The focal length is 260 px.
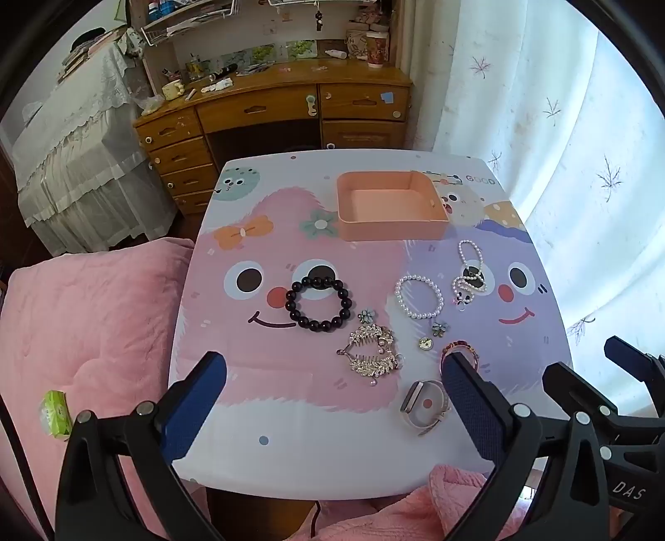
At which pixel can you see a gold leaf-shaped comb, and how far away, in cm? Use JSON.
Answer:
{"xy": [372, 352], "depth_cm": 32.5}

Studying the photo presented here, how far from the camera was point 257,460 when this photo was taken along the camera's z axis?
259 millimetres

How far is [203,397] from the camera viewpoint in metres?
0.08

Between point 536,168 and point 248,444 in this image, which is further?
point 536,168

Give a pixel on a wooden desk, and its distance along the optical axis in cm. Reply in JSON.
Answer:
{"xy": [274, 108], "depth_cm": 79.5}

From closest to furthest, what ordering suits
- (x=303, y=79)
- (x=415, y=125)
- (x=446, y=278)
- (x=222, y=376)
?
(x=222, y=376)
(x=446, y=278)
(x=303, y=79)
(x=415, y=125)

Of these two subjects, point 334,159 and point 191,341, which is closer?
point 191,341

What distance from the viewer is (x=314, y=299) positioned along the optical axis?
1.200 feet

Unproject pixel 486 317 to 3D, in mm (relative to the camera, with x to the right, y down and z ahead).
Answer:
(238, 54, 339)

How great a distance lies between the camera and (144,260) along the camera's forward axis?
0.57 m

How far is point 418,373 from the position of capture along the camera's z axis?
30.8cm

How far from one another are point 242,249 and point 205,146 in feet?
2.74

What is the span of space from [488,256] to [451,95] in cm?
44.1

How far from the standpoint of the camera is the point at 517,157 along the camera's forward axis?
0.39 meters

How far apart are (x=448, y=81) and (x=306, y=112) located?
552mm

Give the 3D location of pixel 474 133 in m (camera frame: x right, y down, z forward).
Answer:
(0.388, -0.403, 0.529)

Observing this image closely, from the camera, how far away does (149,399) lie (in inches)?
17.11

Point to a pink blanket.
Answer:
[83, 325]

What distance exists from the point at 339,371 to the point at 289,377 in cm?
6.5

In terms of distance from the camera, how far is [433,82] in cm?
55.3
